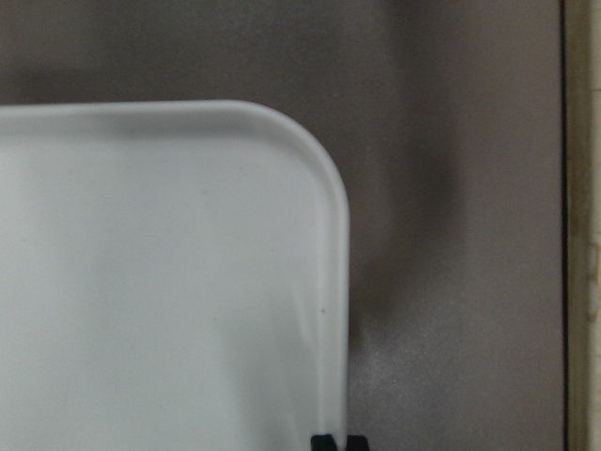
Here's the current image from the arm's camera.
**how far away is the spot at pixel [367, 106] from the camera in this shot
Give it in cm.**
14.9 cm.

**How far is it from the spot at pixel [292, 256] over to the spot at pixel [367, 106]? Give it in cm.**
Best guess: 5.7 cm.

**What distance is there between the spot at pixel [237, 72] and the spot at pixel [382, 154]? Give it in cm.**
Roughly 5.7 cm.

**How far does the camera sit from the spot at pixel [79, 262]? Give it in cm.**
14.9 cm, roughly.

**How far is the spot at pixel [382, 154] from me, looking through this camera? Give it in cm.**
15.3 cm from the camera.

